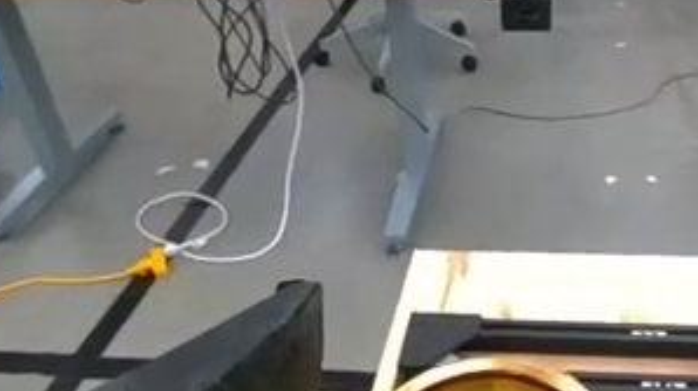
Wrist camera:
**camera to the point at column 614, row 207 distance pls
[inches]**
Close to 86.1 inches.

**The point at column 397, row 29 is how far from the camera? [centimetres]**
Approximately 234.2 centimetres.

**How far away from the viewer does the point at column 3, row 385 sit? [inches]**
Depth: 76.6 inches.

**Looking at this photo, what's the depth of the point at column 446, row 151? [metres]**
2.596 metres, roughly.

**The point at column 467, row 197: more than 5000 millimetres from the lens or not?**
No.

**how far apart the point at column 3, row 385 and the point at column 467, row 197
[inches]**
Looks like 50.9 inches.

